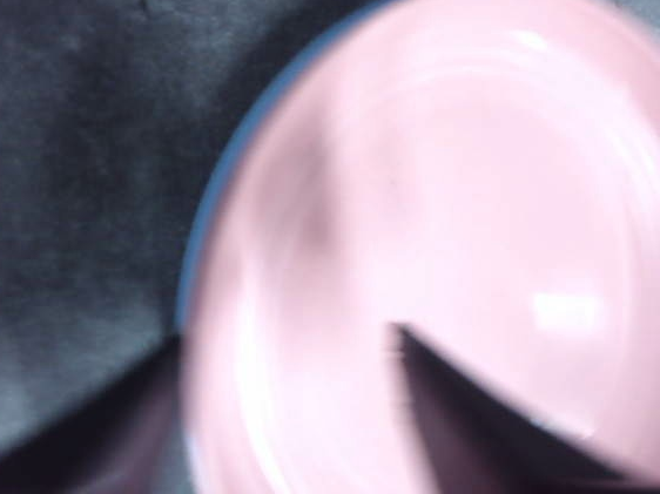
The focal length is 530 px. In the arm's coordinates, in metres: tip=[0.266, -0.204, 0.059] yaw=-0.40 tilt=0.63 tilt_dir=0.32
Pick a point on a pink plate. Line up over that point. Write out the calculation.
Pink plate: pixel (449, 201)
Going straight down, the gripper lands at: (251, 324)
Error right in the picture: about 0.076 m
Error up in the picture: about 0.035 m
Picture right, in the arm's axes = (cos(yaw), sin(yaw)) = (cos(-0.40), sin(-0.40)) = (0.921, -0.389)
Picture up, in the arm's axes = (-sin(yaw), cos(yaw)) = (0.389, 0.921)
Move = error right * picture right + error up * picture up = 0.076 * (0.921, -0.389) + 0.035 * (0.389, 0.921) = (0.084, 0.003) m
New position = tip + move = (0.266, -0.204) + (0.084, 0.003) = (0.350, -0.201) m
Length of the move = sqrt(0.084^2 + 0.003^2) = 0.084 m
Lined up before the move (within 0.02 m)? 0.084 >= 0.02, so no
